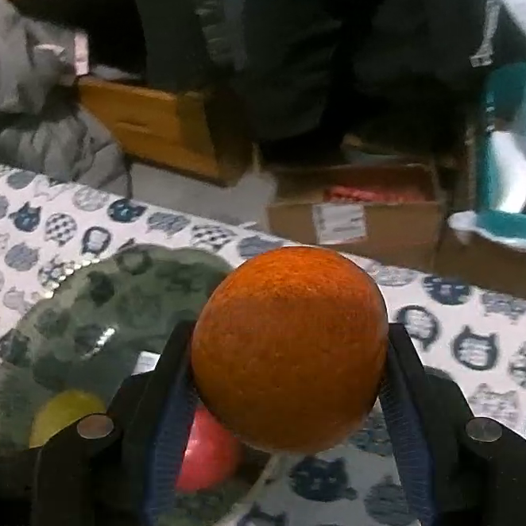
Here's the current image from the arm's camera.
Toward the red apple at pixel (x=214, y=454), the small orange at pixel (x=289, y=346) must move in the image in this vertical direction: down.
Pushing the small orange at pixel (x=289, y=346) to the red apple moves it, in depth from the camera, farther
